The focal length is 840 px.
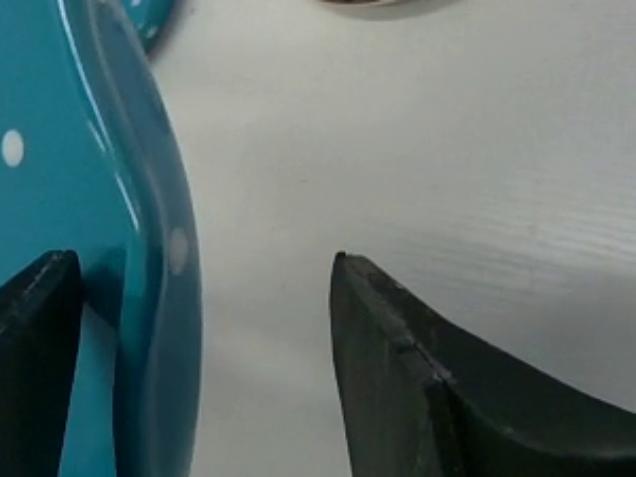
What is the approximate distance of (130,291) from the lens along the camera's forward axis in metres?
0.13

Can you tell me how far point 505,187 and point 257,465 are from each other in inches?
6.69

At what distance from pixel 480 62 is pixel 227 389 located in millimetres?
197

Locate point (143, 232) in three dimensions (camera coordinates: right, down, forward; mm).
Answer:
(-27, -1, 128)

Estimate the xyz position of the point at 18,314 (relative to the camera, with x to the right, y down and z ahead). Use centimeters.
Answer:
(-4.0, 1.0, 10.8)

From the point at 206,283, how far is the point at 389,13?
0.17m

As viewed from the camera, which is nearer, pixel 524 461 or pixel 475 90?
pixel 524 461

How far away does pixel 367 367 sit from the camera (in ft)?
0.39

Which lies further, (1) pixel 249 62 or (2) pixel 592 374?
(1) pixel 249 62

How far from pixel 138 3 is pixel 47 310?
17.42 inches

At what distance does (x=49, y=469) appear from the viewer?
124 mm

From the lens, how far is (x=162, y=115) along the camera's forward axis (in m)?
0.14

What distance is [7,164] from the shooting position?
162 millimetres

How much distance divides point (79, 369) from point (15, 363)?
0.173 feet

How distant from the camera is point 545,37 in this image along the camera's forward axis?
36.2 centimetres

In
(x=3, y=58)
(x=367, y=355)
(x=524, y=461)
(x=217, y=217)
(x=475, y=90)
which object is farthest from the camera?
(x=217, y=217)

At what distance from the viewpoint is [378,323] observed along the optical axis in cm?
11.1

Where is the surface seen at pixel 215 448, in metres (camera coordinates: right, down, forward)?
(-0.051, 0.102, 0.416)

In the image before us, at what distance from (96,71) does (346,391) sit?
0.212 feet

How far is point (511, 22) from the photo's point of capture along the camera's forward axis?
373mm

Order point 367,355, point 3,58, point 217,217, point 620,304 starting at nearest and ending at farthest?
point 367,355, point 3,58, point 620,304, point 217,217

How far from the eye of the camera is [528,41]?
36.7 cm

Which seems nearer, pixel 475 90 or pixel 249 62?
pixel 475 90
